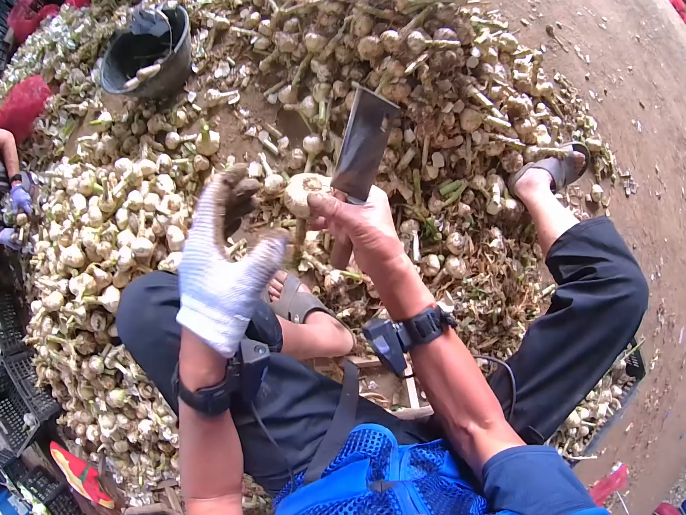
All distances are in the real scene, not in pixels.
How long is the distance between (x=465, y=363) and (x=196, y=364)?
29.3 cm

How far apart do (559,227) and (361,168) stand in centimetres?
40.2

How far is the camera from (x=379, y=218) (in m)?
0.350

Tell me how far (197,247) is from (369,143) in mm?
205

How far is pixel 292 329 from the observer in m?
0.502

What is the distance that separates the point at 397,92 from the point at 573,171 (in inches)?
19.27

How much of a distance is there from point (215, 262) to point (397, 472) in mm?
336

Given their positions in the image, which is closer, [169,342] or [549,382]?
[169,342]

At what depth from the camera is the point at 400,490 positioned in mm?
218

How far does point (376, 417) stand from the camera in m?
0.410

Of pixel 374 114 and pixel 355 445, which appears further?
pixel 355 445

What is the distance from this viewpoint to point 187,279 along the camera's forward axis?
223 mm

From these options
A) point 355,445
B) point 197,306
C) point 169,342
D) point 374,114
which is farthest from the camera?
point 355,445

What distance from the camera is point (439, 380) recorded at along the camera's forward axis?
333 mm

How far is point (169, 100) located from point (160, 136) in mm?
115

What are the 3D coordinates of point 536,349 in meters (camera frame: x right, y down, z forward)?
(0.261, 0.124, 0.336)

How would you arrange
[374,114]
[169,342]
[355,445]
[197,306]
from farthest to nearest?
[355,445] → [374,114] → [169,342] → [197,306]

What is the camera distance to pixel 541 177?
1.945 feet

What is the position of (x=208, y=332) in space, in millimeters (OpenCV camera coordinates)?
(-104, 58, 213)

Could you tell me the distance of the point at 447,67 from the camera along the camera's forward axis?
0.489 meters

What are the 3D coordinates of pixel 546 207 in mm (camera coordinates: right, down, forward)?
(424, -104, 520)

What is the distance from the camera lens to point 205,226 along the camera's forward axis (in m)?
0.225
